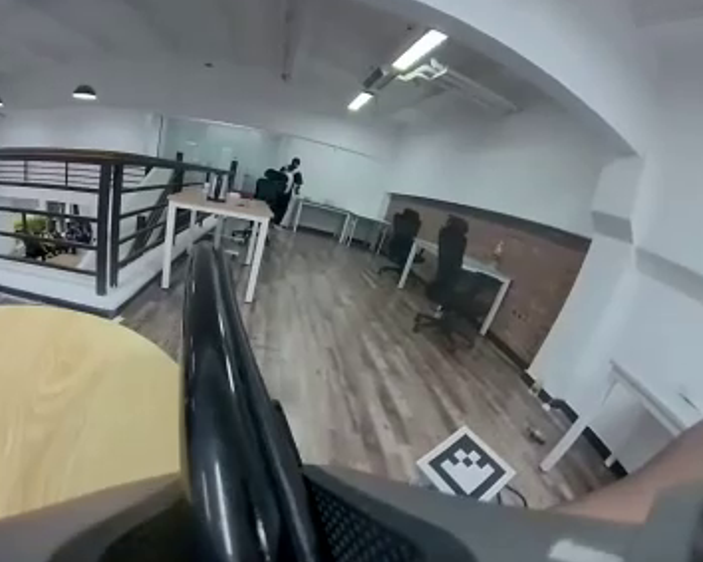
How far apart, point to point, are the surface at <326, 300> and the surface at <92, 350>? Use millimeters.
Estimated: 2739 mm.
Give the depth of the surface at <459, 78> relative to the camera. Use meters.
3.48 m, roughly.
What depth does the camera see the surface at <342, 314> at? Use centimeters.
It's 283 cm away.
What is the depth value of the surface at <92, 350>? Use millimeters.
Somewhere near 310 mm.
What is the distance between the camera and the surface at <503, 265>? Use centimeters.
Depth: 372 cm.
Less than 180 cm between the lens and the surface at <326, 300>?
nope
